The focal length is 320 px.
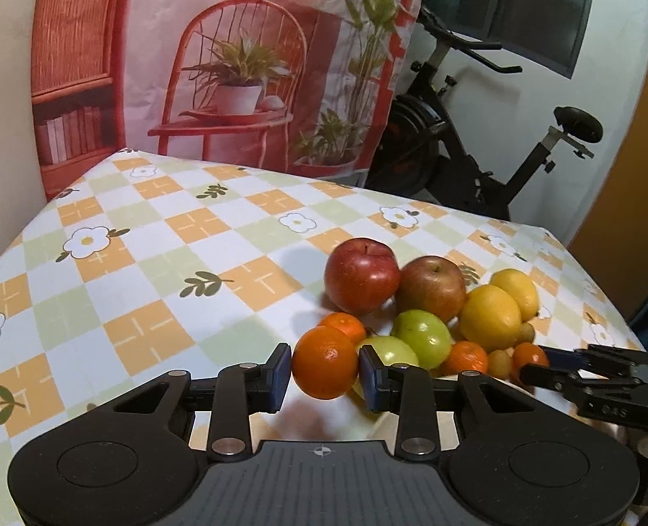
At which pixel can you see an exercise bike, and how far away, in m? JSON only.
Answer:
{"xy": [451, 150], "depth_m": 1.212}

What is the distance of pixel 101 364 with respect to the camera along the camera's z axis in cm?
17.9

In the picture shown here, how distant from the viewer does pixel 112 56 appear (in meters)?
0.458

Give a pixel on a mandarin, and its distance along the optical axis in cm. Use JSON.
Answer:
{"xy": [325, 362], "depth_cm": 13.7}

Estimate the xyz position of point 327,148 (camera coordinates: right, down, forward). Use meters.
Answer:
(0.013, -0.426, 1.142)

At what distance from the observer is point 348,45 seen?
89.9 cm

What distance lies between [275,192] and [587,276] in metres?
0.592

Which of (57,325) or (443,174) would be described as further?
(443,174)

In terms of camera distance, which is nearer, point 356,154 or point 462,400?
point 462,400

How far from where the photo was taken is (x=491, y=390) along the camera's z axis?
0.270ft

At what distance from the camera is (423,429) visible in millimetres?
65

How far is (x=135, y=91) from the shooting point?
1.818 feet

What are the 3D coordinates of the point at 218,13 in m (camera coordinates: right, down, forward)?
(-0.247, -0.596, 0.564)

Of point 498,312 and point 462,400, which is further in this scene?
point 498,312

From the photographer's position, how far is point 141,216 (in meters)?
0.320

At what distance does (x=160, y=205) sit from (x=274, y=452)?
35.8cm

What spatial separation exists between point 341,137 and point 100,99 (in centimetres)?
85.9

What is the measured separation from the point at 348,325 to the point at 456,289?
0.098 meters

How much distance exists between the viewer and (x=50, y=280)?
0.217 m
